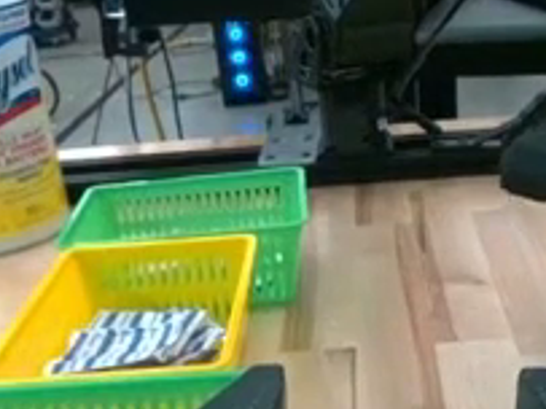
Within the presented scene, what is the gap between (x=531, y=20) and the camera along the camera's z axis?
1130mm

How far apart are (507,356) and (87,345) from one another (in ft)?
0.80

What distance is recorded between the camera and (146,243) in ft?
1.86

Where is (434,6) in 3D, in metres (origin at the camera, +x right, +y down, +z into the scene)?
(0.139, -0.169, 0.751)

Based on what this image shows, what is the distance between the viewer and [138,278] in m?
0.57

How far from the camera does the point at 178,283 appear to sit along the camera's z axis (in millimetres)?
572

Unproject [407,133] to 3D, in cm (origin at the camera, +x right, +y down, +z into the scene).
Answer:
(13.0, -6.8, 83.8)

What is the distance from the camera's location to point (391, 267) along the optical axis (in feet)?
2.06

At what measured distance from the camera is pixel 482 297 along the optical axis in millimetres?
569

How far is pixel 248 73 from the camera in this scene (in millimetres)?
3313

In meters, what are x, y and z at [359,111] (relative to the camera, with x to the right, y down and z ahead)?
(0.079, -0.083, 0.797)

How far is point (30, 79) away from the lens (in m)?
0.73

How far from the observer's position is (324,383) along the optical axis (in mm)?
492

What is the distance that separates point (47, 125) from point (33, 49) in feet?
0.20
